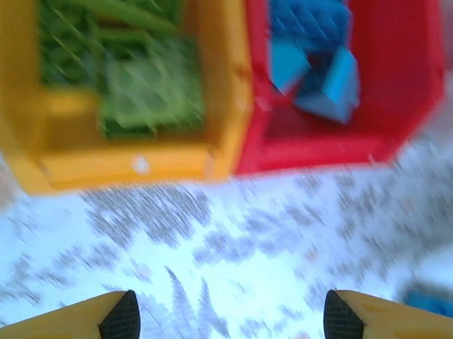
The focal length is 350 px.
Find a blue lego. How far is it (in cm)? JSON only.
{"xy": [328, 94], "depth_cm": 21.5}
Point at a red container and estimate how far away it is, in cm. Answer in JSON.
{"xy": [397, 49], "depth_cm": 22.9}
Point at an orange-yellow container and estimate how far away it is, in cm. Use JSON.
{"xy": [41, 127], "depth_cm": 19.9}
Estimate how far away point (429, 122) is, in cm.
26.0
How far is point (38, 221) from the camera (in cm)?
22.3
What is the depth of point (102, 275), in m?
0.234
